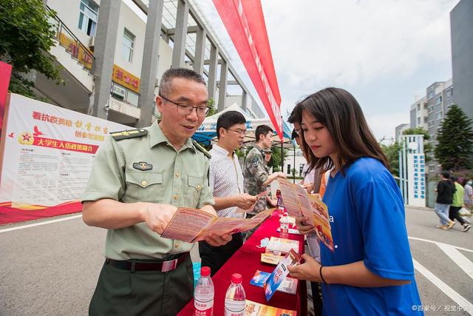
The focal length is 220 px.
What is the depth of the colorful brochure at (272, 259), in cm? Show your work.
Edge pixels: (260, 254), (283, 257)
Real size ≈ 18.1 cm
Size in the image = √((283 - 260)² + (257 - 254)²) = 23 px
Depth = focal length · real size / size in the image = 220 · 18.1 / 23 = 173.1 cm
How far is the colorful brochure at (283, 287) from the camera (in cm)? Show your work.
Edge pixels: (252, 277), (297, 287)
Real size ≈ 29.3 cm
Size in the image = √((297 - 252)² + (287 - 277)²) = 46 px
Depth = focal length · real size / size in the image = 220 · 29.3 / 46 = 140.1 cm
